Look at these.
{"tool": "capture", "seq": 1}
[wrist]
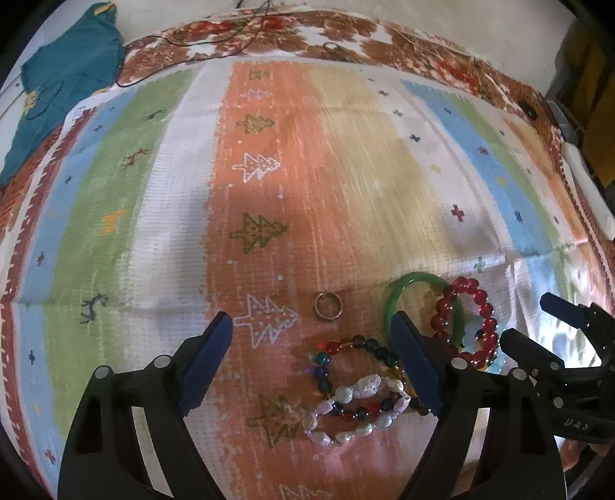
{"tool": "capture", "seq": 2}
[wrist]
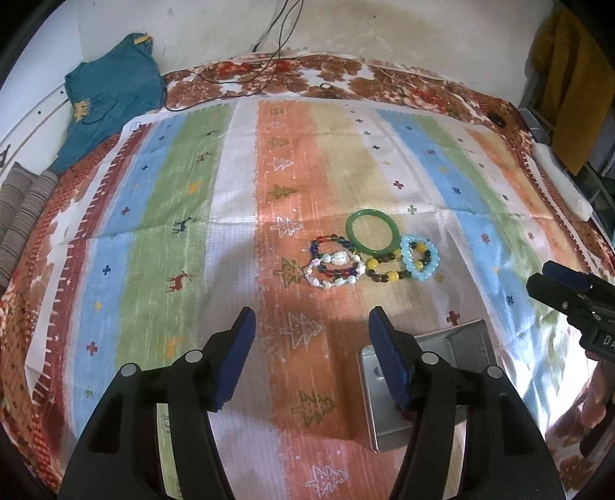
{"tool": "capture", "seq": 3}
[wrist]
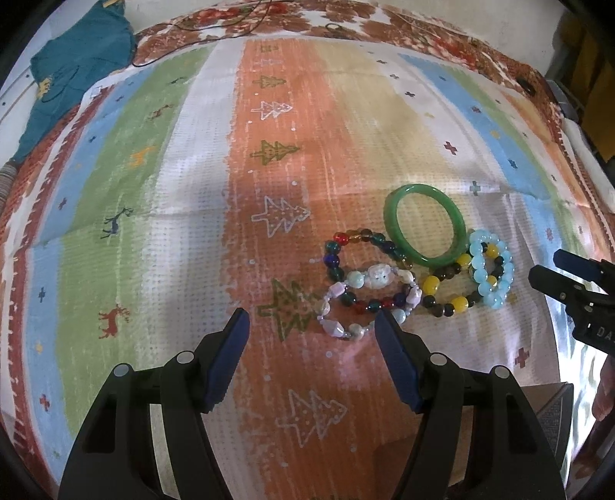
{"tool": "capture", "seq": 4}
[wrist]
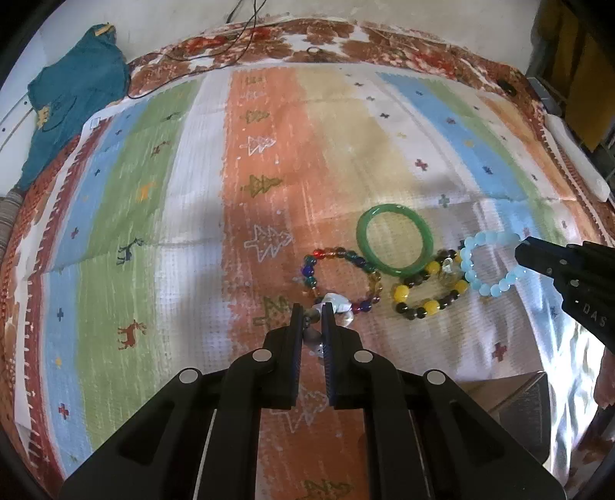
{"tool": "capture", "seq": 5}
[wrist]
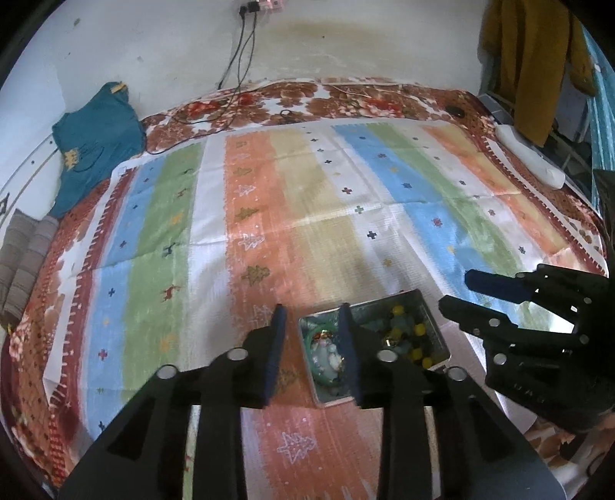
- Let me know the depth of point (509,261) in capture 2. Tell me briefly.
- It's roughly 313 mm from the lens.
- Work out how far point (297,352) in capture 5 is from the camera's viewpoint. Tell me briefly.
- 262 mm or so.
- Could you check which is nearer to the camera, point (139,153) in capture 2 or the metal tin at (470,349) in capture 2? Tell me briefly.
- The metal tin at (470,349) in capture 2 is in front.
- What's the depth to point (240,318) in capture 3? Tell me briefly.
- About 101 mm from the camera.
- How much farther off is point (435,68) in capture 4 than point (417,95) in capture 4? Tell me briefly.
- About 105 mm.
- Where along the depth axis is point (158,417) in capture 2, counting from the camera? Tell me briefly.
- It's about 159 mm away.
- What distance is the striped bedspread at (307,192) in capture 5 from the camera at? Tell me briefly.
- Approximately 440 mm.
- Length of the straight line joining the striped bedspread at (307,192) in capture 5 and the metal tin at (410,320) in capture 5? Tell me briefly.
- That's roughly 296 mm.
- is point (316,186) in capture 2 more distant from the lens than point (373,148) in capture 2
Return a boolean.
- false
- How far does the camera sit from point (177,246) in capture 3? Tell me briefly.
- Estimated at 149 mm.
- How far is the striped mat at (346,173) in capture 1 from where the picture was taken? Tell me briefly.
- Close to 208 mm.
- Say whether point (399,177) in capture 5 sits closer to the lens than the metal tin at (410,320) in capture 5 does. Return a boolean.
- false
